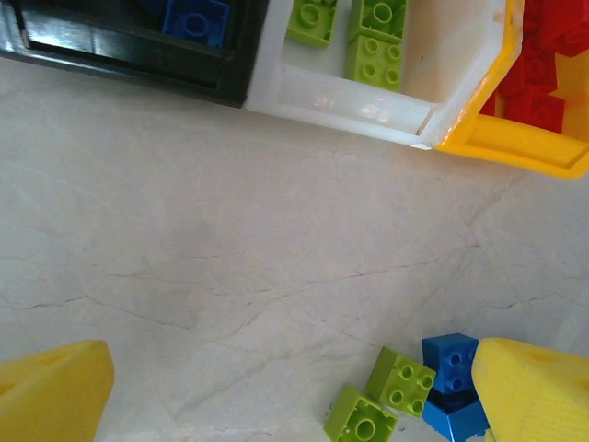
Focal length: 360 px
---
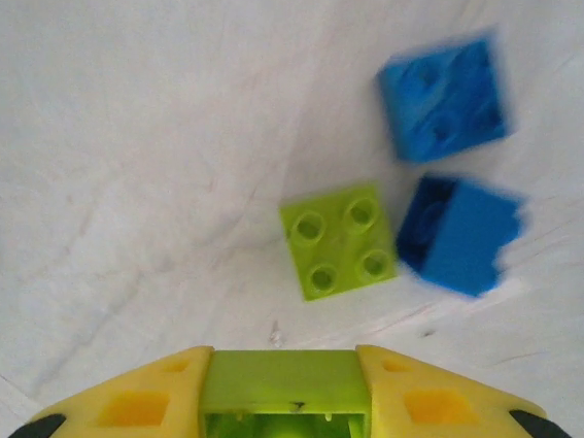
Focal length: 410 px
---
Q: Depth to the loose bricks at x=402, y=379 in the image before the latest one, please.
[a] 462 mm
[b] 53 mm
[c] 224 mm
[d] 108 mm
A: c
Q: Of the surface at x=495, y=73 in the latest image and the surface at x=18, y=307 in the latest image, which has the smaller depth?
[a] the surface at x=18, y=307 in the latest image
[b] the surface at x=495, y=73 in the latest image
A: b
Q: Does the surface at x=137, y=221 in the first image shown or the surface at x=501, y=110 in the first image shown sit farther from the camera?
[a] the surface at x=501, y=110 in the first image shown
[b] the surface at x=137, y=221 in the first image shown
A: a
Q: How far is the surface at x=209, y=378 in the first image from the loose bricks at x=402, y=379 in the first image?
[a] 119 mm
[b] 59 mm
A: a
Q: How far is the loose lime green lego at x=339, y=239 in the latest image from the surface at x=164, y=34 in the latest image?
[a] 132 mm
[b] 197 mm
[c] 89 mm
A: c
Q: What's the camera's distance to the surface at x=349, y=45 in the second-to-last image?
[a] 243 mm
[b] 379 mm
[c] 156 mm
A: a
